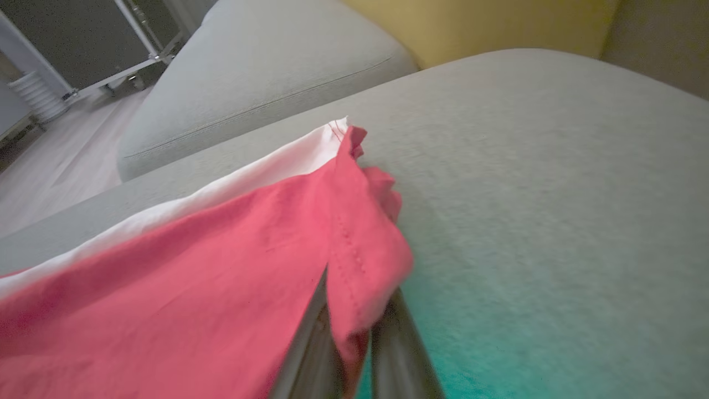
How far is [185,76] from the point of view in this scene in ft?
1.729

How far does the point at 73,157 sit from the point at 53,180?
0.227 meters

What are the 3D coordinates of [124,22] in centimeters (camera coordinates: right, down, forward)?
(-153.4, -132.2, 172.3)

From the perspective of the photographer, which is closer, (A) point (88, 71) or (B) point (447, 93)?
(B) point (447, 93)

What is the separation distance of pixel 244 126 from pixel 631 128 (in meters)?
0.444

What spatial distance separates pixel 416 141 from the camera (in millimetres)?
193

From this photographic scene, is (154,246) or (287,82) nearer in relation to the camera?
(154,246)

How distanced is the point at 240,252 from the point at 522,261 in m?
0.124

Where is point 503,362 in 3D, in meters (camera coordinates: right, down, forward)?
(0.053, 0.051, 0.097)

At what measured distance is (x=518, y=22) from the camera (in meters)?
0.375

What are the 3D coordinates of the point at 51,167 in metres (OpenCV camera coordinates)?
(-1.737, -0.311, 1.476)

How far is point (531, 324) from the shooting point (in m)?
0.102

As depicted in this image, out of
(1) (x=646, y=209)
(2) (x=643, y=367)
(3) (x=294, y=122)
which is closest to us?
(2) (x=643, y=367)

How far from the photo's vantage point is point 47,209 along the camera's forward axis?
1130 millimetres

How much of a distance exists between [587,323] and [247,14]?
111.5cm

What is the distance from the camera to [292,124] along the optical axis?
0.265m

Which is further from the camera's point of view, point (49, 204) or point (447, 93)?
point (49, 204)

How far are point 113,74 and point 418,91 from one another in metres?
2.609

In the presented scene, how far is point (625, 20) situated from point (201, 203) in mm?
656

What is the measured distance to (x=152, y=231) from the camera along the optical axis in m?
0.129

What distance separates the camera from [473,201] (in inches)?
5.76

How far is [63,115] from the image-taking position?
2230 millimetres

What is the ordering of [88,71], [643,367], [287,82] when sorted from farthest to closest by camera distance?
1. [88,71]
2. [287,82]
3. [643,367]
